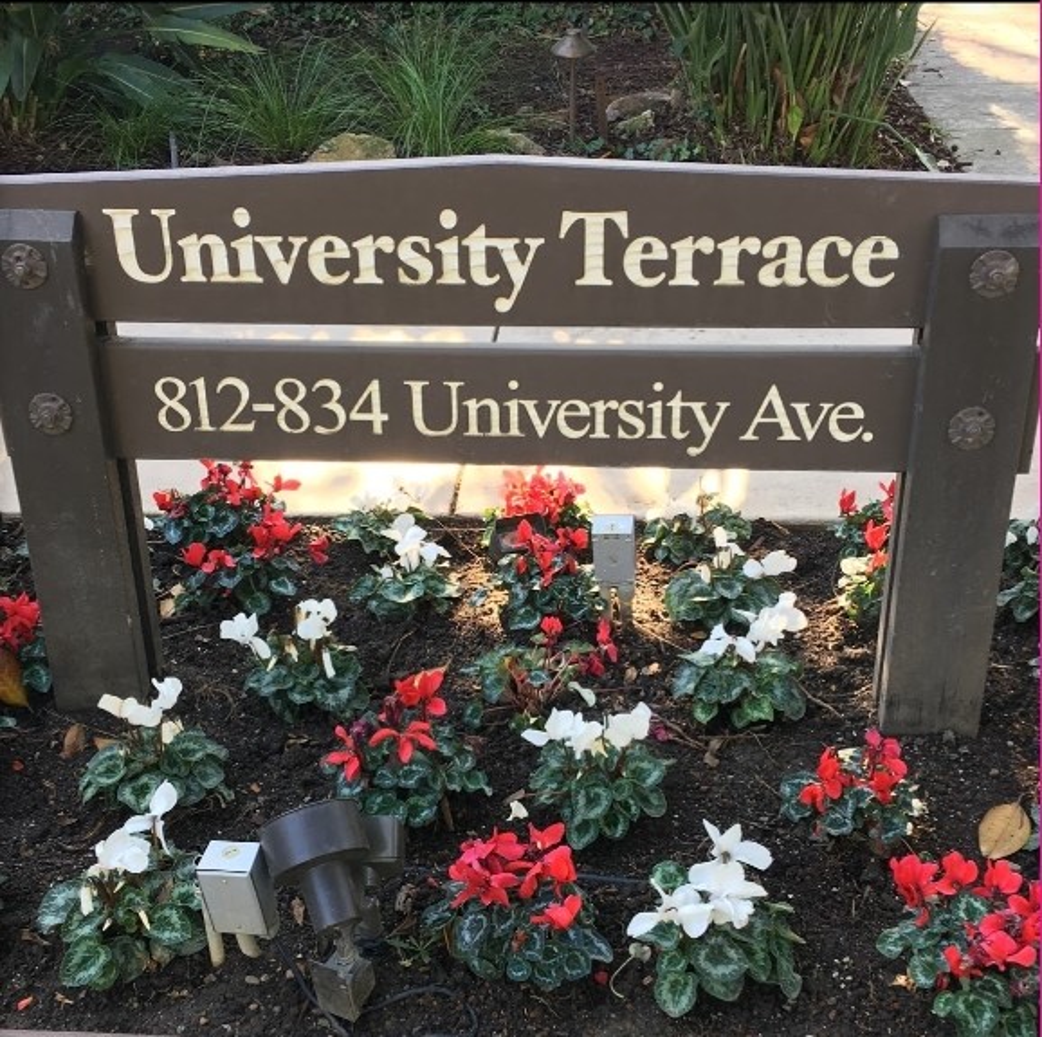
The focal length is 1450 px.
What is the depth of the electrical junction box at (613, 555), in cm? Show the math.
Edges: (614, 514), (614, 587)
True size ≈ 14.3 cm
Size in the image = 587 − 514 = 73 px
Depth = focal length × true size ÷ size in the image = 1450 × 14.3 ÷ 73 = 284.0 cm
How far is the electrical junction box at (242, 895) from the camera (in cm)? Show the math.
Edges: (235, 841), (235, 935)
True size ≈ 13.4 cm
Size in the image = 935 − 841 = 94 px
Depth = focal length × true size ÷ size in the image = 1450 × 13.4 ÷ 94 = 206.7 cm
